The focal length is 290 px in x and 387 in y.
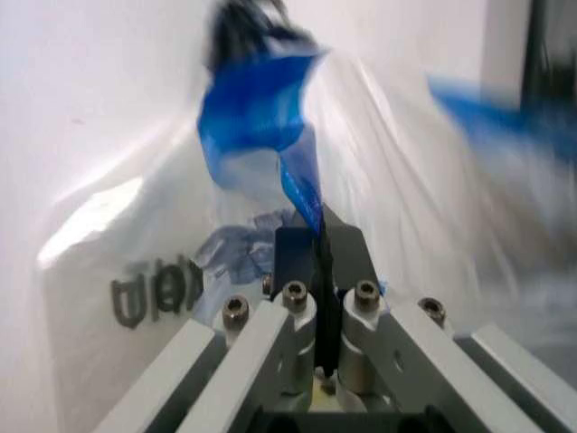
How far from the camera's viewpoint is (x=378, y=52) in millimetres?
385

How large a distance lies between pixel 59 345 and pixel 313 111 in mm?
274

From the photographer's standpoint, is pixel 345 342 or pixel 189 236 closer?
pixel 345 342

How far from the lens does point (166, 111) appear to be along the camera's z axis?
0.827 ft

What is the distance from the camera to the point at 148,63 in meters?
0.241

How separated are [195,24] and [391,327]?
0.847 feet

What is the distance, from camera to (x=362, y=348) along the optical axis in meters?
0.088

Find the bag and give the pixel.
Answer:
[302, 185]

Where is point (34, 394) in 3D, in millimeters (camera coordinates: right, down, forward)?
(-194, 102, 222)

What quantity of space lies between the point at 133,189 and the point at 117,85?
0.063 meters

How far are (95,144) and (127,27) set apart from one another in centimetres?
7.3

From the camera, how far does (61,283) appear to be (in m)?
0.205

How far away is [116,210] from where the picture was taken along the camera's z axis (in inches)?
8.75

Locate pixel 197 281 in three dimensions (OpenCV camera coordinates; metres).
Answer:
(-0.079, 0.042, 0.255)

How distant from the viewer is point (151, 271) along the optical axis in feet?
0.765

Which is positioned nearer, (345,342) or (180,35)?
(345,342)

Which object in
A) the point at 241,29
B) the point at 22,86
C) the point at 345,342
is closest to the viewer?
the point at 345,342

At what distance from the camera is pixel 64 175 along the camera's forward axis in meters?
0.218
